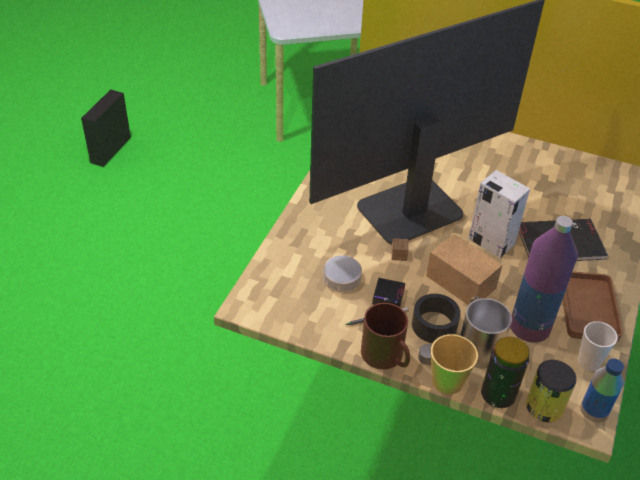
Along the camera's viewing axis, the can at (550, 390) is 5.1 feet out.
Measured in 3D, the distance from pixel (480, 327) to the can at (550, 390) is 0.8 feet.
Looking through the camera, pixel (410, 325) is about 5.9 feet away.
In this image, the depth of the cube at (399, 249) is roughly 6.2 feet.
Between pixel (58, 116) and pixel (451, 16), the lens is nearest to pixel (451, 16).
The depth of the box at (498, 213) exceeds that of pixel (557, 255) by 0.9 feet.
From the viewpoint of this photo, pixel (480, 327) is 5.8 feet away.
